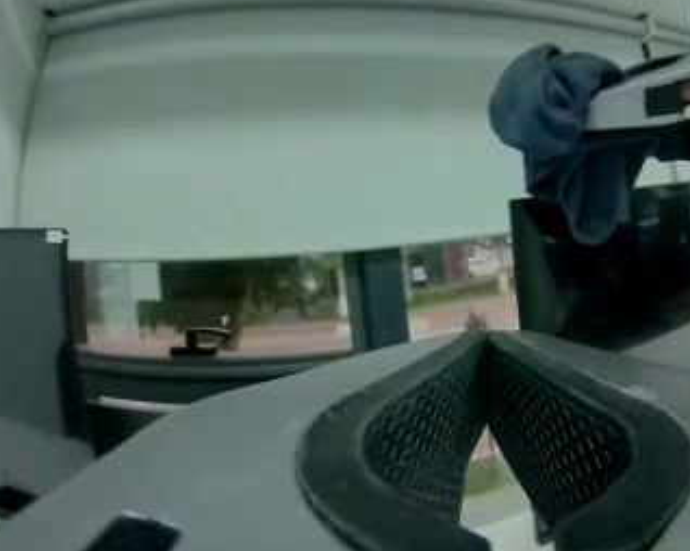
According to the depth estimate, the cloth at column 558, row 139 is 15.6 cm from the camera.
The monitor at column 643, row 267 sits 22.6 cm from the camera.
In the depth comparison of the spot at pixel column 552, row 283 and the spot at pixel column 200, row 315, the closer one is the spot at pixel column 552, row 283.
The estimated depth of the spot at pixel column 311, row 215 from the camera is 67.4 cm.
